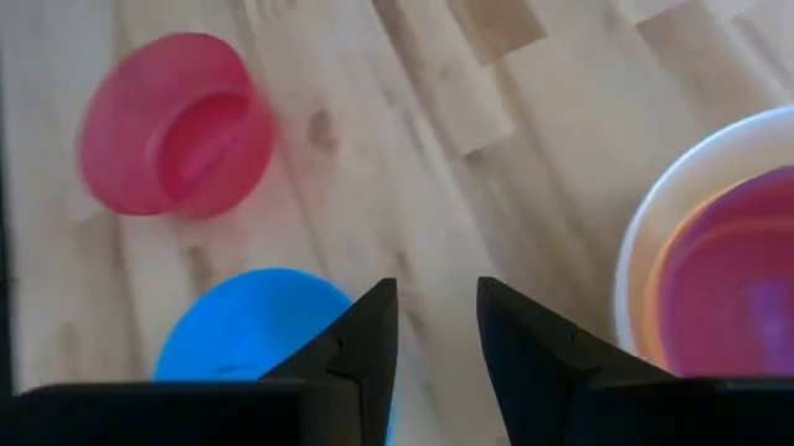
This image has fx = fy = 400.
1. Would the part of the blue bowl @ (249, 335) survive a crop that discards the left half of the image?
No
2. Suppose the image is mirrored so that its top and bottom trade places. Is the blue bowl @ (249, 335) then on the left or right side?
Left
